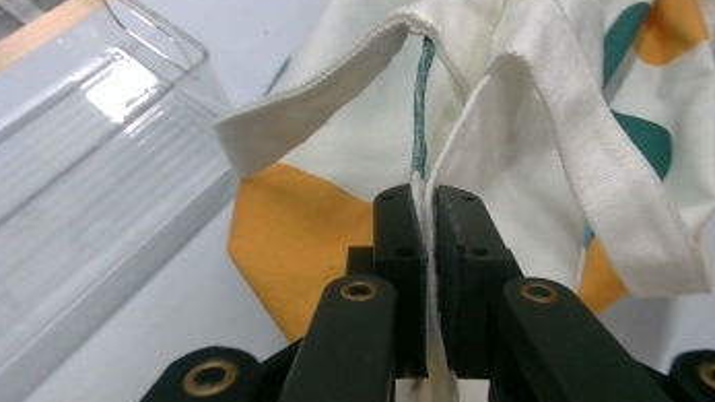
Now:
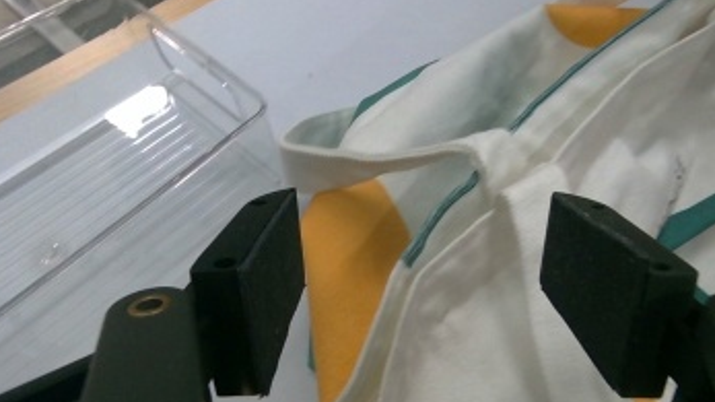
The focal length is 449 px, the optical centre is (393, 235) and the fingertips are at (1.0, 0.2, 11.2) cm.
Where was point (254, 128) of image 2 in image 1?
[198, 76]
